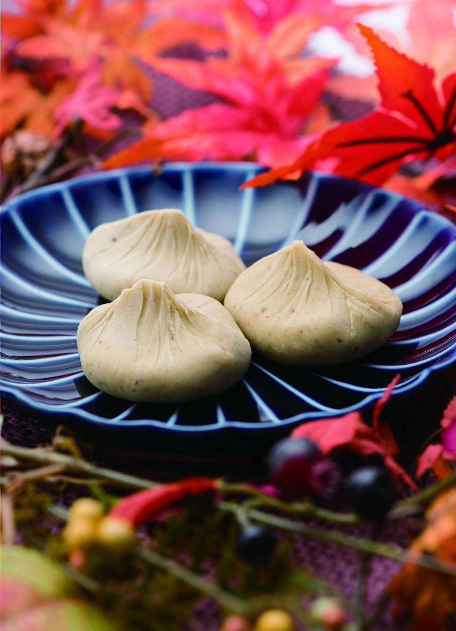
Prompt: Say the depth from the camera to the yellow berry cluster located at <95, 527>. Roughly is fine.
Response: approximately 19 centimeters

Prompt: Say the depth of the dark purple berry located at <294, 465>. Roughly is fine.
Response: approximately 20 centimeters

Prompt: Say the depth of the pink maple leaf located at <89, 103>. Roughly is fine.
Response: approximately 40 centimeters

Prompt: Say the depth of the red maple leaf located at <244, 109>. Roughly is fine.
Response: approximately 39 centimeters

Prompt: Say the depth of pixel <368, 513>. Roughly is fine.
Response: approximately 19 centimeters

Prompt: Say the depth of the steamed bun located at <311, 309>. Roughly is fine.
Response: approximately 27 centimeters

